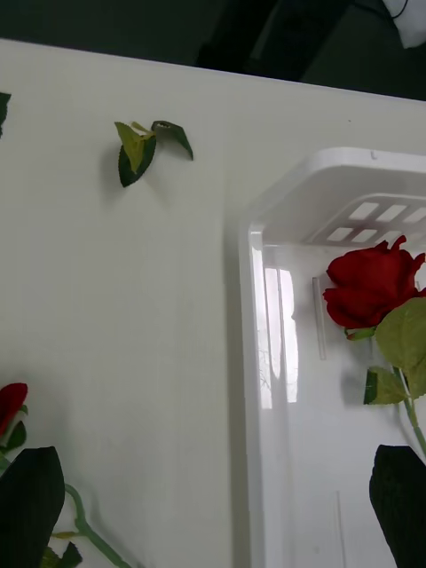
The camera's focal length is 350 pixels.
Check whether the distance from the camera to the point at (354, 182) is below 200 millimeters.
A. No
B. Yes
A.
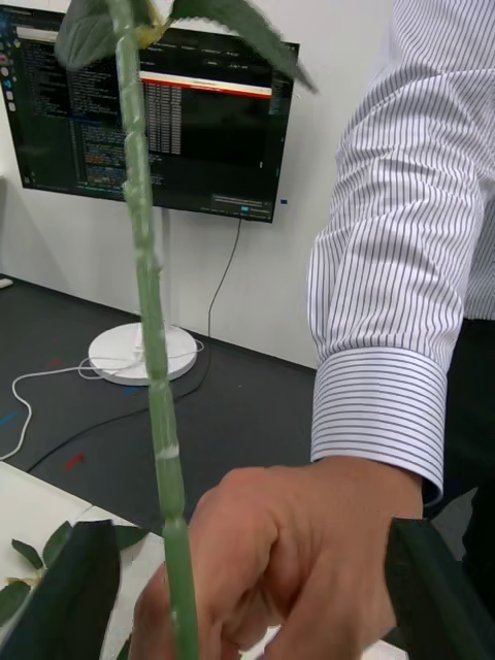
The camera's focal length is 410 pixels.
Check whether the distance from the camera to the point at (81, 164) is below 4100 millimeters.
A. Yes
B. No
A.
